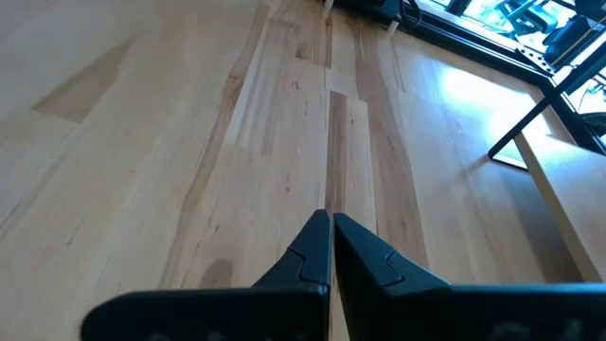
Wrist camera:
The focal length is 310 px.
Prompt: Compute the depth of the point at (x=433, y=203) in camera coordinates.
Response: About 0.28 m from the camera.

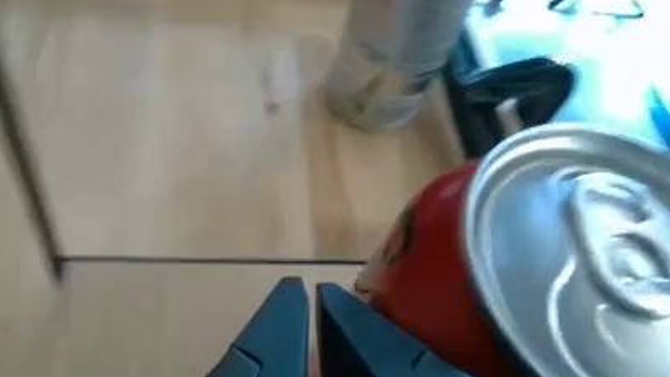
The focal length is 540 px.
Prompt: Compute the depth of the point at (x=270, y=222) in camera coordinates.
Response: About 0.27 m from the camera.

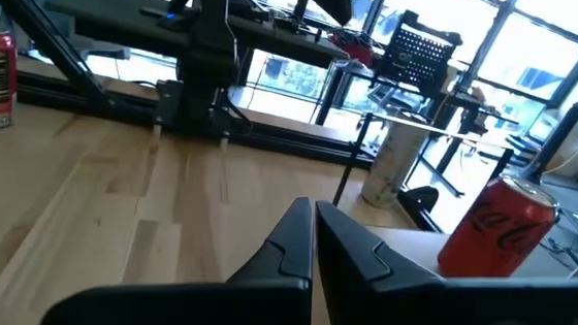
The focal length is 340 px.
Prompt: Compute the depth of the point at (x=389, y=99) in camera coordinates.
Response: About 3.53 m from the camera.

